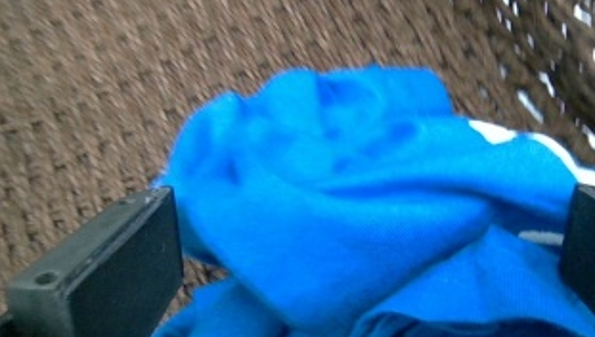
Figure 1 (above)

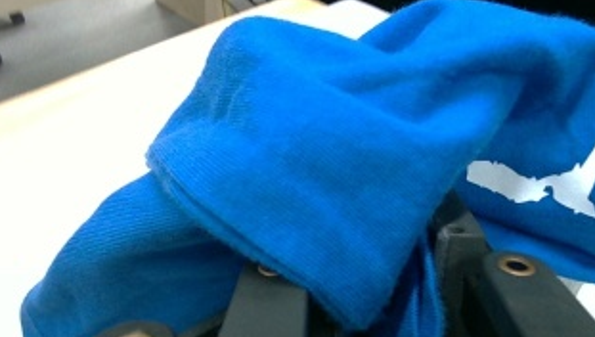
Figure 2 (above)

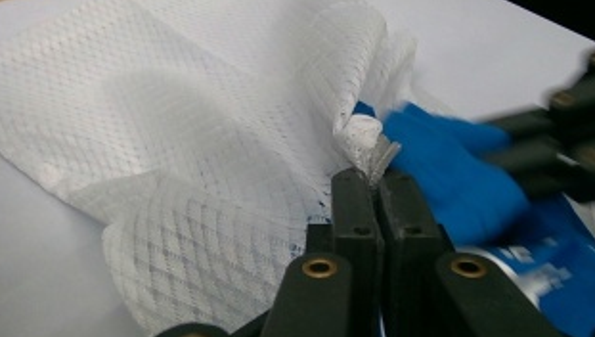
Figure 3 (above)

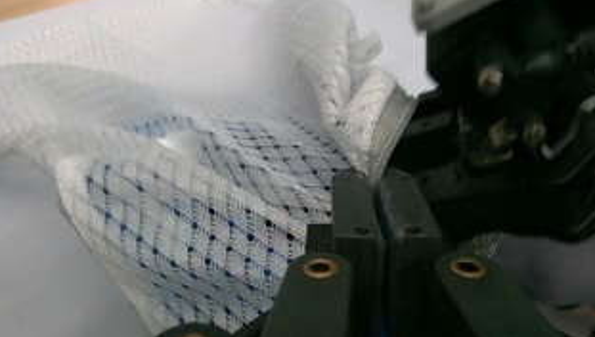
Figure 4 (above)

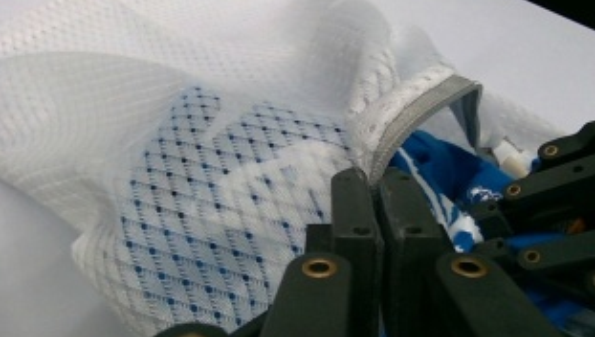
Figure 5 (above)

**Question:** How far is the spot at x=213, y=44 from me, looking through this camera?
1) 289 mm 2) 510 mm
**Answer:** 1

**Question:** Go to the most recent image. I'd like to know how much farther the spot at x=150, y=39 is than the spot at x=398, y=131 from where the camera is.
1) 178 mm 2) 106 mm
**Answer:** 1

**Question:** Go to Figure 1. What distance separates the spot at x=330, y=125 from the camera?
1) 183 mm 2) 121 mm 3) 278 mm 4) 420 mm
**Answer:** 2

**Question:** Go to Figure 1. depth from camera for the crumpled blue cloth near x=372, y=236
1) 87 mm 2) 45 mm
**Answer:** 1

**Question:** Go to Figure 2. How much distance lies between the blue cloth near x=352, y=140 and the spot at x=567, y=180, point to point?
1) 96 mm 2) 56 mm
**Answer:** 2

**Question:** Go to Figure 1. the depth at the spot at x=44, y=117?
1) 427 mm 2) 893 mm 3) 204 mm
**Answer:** 3

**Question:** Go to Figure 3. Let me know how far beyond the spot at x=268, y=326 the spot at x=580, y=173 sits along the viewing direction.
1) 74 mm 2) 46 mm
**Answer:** 2

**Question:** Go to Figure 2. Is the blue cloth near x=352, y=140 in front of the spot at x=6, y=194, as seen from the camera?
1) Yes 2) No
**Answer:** 1

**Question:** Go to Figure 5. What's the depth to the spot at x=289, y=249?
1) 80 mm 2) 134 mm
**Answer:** 2

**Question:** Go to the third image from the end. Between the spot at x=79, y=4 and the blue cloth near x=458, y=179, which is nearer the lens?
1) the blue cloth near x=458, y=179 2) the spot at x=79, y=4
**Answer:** 1

